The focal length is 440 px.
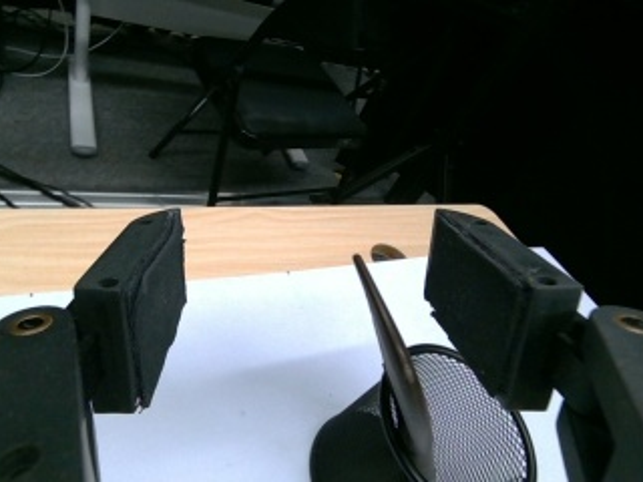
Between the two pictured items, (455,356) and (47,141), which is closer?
(455,356)

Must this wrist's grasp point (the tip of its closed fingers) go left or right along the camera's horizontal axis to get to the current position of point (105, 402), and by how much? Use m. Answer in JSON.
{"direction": "left", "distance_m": 0.038}

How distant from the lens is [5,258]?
299 mm

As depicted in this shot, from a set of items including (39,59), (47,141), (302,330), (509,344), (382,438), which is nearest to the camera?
(509,344)

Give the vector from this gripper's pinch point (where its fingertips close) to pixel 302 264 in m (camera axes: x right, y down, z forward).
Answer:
(-0.019, 0.021, 0.316)

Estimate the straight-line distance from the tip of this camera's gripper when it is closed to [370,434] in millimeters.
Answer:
156

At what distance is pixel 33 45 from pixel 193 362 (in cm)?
170.2

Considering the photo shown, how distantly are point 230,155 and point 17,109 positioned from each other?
2.177ft

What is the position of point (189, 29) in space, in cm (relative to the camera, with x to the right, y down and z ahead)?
(-44.7, -72.0, 143.8)

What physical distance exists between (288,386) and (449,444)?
110 millimetres

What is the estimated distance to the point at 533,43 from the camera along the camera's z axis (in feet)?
4.05

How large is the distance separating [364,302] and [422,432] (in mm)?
252

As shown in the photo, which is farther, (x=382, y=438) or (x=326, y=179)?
(x=326, y=179)

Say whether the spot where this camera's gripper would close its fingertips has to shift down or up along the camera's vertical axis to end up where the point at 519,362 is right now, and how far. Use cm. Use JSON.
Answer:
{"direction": "down", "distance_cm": 2.0}

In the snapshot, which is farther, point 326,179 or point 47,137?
point 326,179

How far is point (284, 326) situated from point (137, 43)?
5.987 ft

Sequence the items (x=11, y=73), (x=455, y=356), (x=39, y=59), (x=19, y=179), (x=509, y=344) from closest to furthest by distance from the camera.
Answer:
1. (x=509, y=344)
2. (x=455, y=356)
3. (x=19, y=179)
4. (x=11, y=73)
5. (x=39, y=59)

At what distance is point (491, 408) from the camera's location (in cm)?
25.7

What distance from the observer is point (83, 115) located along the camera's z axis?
1.26 metres

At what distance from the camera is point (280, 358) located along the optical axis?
1.065ft

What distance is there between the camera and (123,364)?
0.239 ft

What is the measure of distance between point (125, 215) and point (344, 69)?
2.03 m

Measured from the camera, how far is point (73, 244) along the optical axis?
33.3 centimetres

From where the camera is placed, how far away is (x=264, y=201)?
4.572 feet

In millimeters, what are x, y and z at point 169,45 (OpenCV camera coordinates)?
(-662, -854, 1839)

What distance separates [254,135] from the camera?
94.7 centimetres

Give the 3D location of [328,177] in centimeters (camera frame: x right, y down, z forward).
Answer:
(2.2, -23.5, 163.3)
